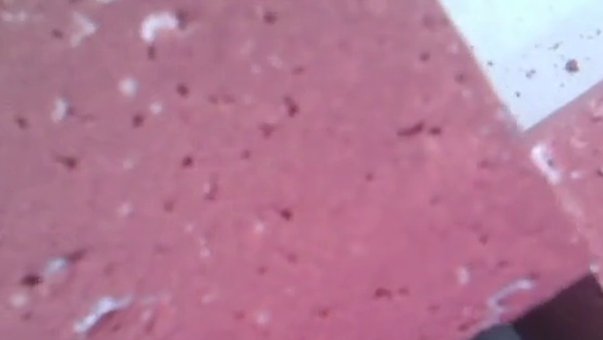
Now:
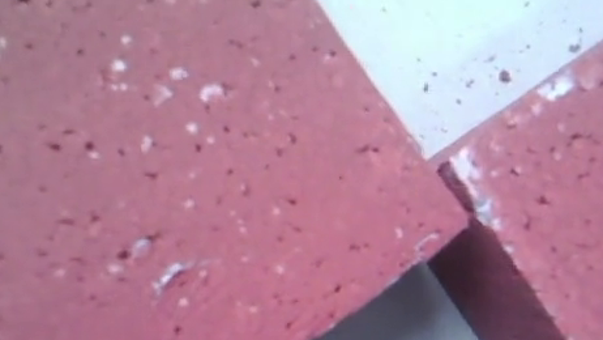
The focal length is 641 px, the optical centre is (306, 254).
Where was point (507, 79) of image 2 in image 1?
[574, 68]
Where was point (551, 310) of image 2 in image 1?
out of view
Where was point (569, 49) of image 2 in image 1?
out of view
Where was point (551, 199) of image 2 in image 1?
out of view
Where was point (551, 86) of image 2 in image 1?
out of view
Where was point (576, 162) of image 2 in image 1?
out of view
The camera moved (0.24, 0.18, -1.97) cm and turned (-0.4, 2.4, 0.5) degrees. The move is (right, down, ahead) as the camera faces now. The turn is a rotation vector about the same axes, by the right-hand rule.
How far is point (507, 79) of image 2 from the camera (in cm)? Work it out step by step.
In image 1: (574, 68)
Lens distortion: small
With the camera's turn undone = (574, 68) rotated by (0.4, -2.4, -0.5) degrees = (542, 64)
Parallax in x = 542 − 507 = 35 px
Pixels from centre = 542 − 306 = 236 px
Depth = (focal length × move right − pixels from centre × move ahead) ÷ parallax = (641 × 0.24 − 236 × (-1.97)) ÷ 35 = (153.84 − (-464.92)) ÷ 35 = 618.76 ÷ 35 = 17.7 cm
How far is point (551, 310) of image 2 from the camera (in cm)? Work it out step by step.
In image 1: out of view, so can't triangulate
Depth ≈ 12.7 cm
